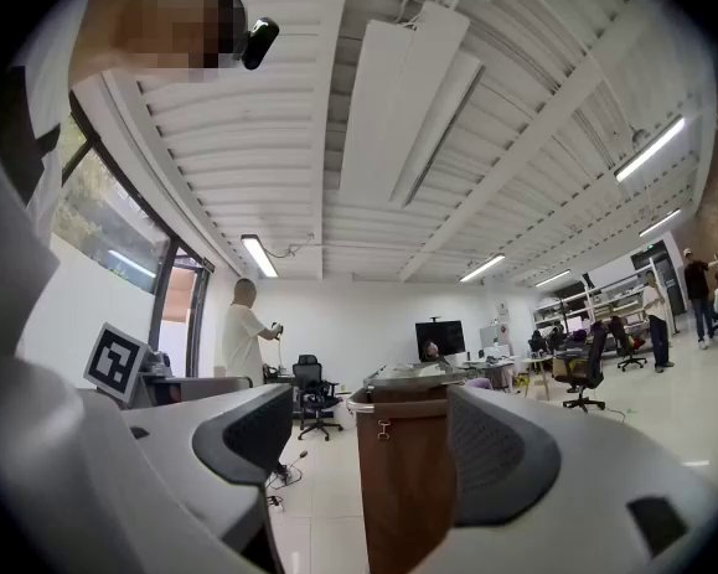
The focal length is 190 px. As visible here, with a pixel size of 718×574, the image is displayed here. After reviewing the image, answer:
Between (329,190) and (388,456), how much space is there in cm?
228.2

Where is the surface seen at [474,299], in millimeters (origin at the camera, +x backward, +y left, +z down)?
(-4697, -3242, 341)

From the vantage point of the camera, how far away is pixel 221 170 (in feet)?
4.99

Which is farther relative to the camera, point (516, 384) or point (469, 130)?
point (516, 384)

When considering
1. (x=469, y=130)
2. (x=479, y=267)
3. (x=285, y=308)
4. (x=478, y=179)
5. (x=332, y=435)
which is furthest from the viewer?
(x=285, y=308)

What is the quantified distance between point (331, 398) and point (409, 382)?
2.47m

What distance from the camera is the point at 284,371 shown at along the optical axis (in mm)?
3286

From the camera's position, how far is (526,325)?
161.37 inches

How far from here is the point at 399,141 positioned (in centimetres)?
114.4

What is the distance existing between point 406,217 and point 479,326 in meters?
3.86

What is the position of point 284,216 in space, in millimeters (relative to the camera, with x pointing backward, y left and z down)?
(-2339, 1004, -953)

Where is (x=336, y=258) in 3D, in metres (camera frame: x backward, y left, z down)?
(-3.497, 0.425, -0.542)

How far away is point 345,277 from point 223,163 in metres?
3.09

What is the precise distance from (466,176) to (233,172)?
255.2cm

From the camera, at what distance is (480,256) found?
3.56 metres

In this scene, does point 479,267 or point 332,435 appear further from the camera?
point 479,267

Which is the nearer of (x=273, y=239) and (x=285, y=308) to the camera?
(x=273, y=239)

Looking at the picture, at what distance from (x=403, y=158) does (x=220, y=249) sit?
9.482 ft

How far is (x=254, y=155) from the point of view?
145.7 cm

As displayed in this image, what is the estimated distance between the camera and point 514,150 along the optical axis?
1.25 m

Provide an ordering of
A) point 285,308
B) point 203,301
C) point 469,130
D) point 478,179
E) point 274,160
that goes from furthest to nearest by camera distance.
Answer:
1. point 285,308
2. point 203,301
3. point 478,179
4. point 274,160
5. point 469,130

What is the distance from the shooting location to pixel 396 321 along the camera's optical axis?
4077 mm

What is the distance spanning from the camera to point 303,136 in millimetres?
1366
